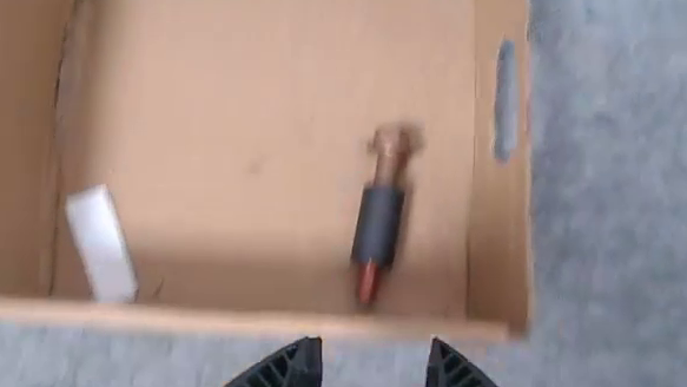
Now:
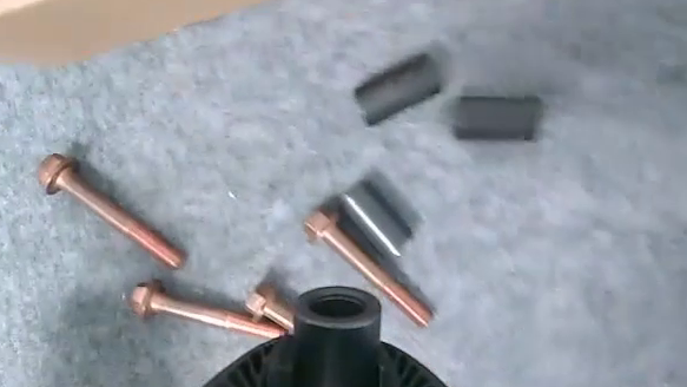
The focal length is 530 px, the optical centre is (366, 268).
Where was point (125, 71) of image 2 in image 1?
[129, 344]
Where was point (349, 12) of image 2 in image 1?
[368, 362]
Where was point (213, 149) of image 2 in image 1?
out of view
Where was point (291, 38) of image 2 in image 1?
hidden
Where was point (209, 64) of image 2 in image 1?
[217, 363]
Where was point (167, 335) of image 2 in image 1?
out of view
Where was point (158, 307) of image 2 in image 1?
out of view
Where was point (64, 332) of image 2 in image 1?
out of view
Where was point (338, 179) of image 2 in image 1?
out of view
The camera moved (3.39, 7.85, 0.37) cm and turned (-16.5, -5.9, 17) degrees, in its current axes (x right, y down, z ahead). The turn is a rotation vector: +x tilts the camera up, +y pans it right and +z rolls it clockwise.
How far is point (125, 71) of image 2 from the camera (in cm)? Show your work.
Same point in image 1: (129, 344)
Lens distortion: small
Without the rotation = (129, 344) rotated by (16.5, 5.9, -17) degrees = (203, 247)
Parallax in y = 247 − 71 = 176 px
Pixels from centre = 247 − 268 = -21 px
Depth = (focal length × move down − pixels from centre × move ahead) / parallax = (530 × 7.85 − (-21) × 0.37) / 176 = (4160.5 − (-7.77)) / 176 = 4168.27 / 176 = 23.7 cm
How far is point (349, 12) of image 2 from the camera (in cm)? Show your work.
Same point in image 1: (368, 362)
Lens distortion: small
Without the rotation = (368, 362) rotated by (16.5, 5.9, -17) degrees = (427, 198)
Parallax in y = 198 − 12 = 186 px
Pixels from centre = 198 − 268 = -70 px
Depth = (focal length × move down − pixels from centre × move ahead) / parallax = (530 × 7.85 − (-70) × 0.37) / 186 = (4160.5 − (-25.9)) / 186 = 4186.4 / 186 = 22.5 cm
